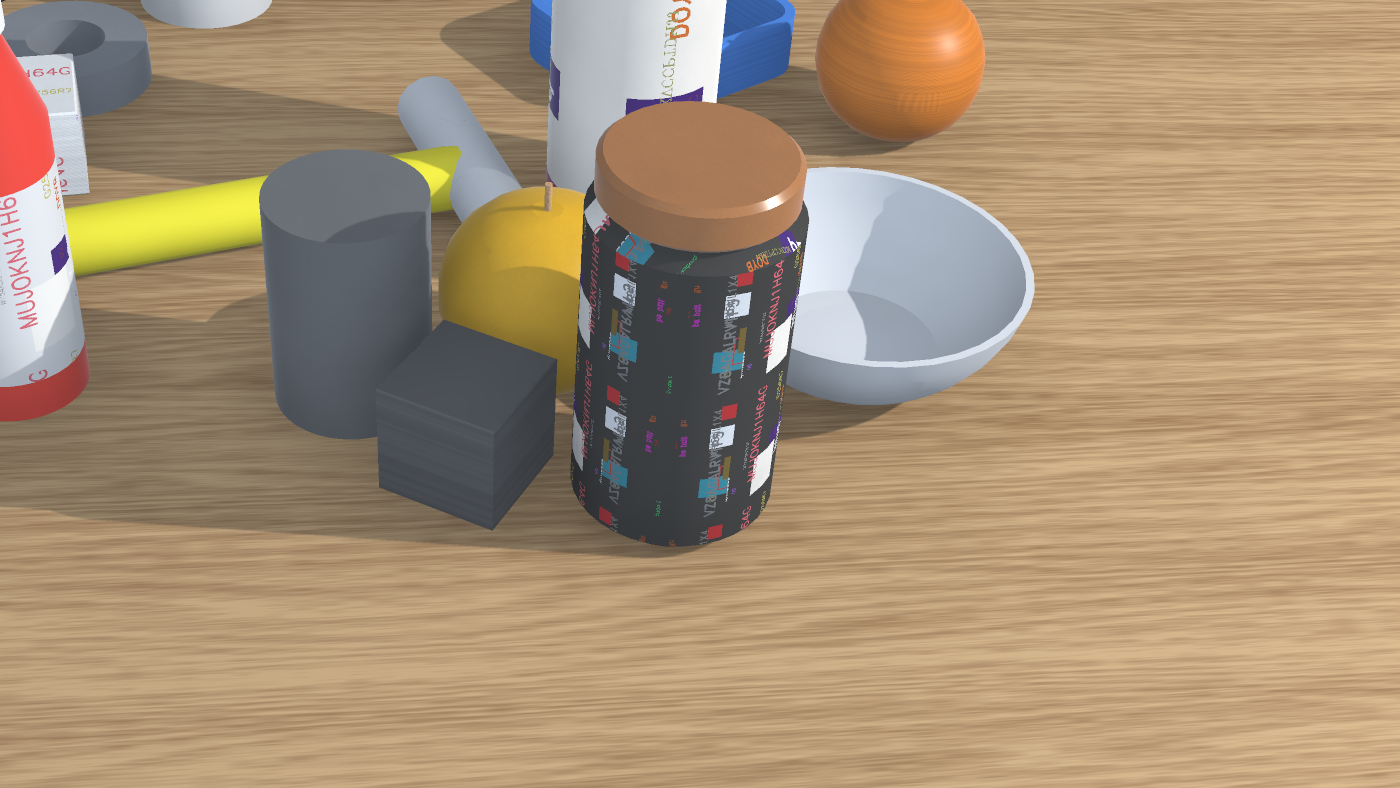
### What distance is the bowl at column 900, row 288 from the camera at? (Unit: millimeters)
710mm

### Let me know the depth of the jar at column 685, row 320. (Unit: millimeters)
537mm

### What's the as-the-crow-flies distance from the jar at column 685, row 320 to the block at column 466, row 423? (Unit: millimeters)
85mm

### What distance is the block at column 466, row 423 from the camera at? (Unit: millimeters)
577mm

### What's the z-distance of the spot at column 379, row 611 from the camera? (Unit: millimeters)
570mm

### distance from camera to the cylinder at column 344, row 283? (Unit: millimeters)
589mm

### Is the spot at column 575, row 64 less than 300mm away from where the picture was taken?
No

